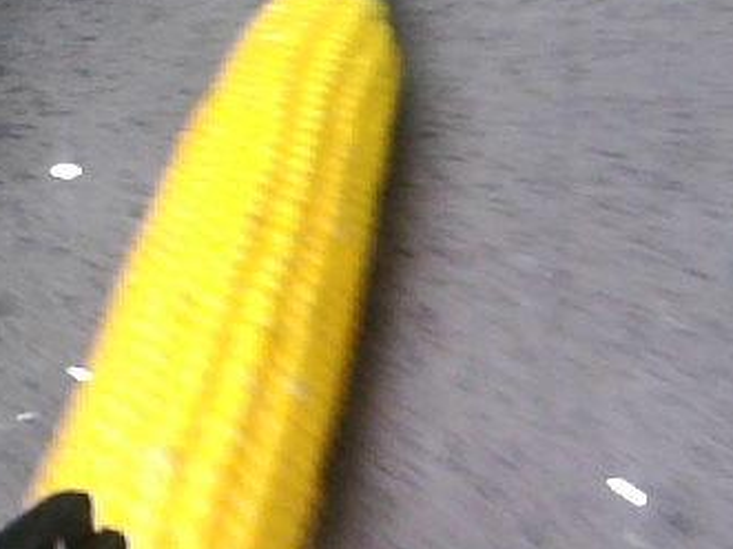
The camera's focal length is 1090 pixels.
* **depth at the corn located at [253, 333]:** 0.211 meters
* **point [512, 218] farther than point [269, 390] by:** 0.066 meters
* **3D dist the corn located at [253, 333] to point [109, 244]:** 0.086 meters
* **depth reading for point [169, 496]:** 0.195 meters
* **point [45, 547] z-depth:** 0.101 meters
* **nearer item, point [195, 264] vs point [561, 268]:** point [195, 264]
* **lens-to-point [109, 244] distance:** 0.282 meters
